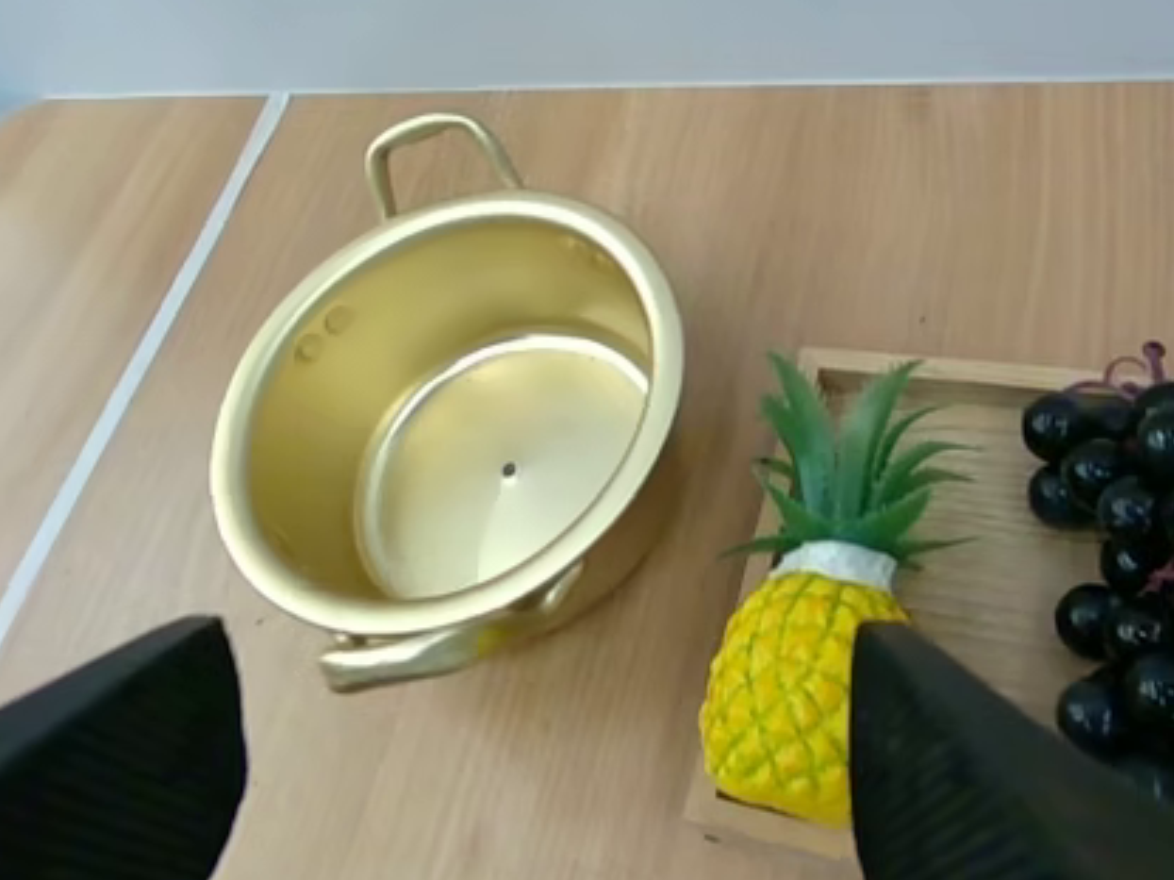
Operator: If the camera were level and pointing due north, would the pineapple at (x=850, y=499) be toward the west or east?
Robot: east
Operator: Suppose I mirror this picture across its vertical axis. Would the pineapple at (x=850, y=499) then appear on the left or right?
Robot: left
